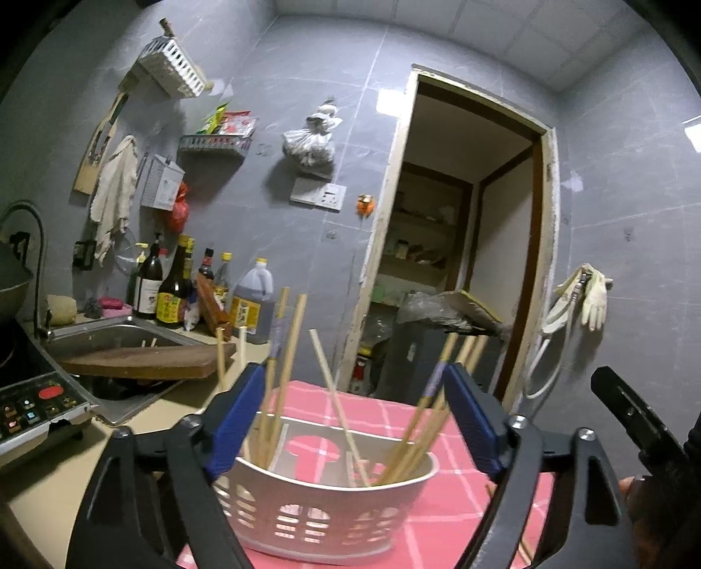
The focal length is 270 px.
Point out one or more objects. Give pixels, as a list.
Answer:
- white perforated plastic holder (324, 517)

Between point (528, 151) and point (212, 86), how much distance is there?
1724 mm

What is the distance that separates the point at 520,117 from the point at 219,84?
1.34m

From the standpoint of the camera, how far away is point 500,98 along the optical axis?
0.84m

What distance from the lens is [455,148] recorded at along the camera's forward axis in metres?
1.76

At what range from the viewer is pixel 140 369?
0.997 feet

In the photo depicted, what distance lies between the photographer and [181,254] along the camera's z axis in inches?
25.57

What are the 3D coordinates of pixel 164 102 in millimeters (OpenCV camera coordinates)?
(-592, -610, 524)

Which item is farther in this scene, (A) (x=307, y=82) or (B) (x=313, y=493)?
(A) (x=307, y=82)

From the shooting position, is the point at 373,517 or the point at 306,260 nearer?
the point at 373,517

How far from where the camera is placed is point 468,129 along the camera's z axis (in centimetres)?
147.4

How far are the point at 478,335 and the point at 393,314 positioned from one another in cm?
85.0

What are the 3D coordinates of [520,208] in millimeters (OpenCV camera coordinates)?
(1029, -531, 1350)

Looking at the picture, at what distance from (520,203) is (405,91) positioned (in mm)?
1006

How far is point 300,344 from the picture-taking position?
864 millimetres

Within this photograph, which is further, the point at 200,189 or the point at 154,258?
the point at 200,189

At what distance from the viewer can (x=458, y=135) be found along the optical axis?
62.66 inches

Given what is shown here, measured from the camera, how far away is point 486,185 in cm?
188.5
